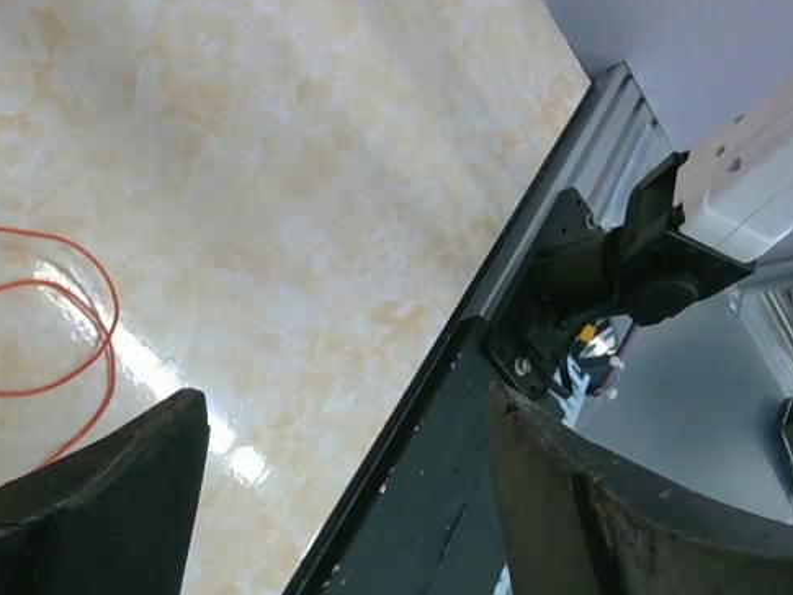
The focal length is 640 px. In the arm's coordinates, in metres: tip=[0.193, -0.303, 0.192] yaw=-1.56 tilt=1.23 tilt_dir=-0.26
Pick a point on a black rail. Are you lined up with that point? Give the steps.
Black rail: pixel (414, 550)
Going straight down, the gripper lands at: (108, 448)
Offset right in the picture ≈ 0.187 m
Offset up in the picture ≈ -0.052 m
Picture right, in the arm's axes = (cos(yaw), sin(yaw)) = (cos(-1.56), sin(-1.56)) = (0.011, -1.000)
Picture up, in the arm's axes = (-sin(yaw), cos(yaw)) = (1.000, 0.011)
Move = offset right × picture right + offset up × picture up = 0.187 × (0.011, -1.000) + (-0.052) × (1.000, 0.011) = (-0.050, -0.188) m
New position = tip + move = (0.193, -0.303) + (-0.050, -0.188) = (0.143, -0.491) m
Length of the move = √((-0.050)² + (-0.188)²) = 0.195 m
Lined up (within 0.02 m)? 0.195 ≥ 0.02, so no
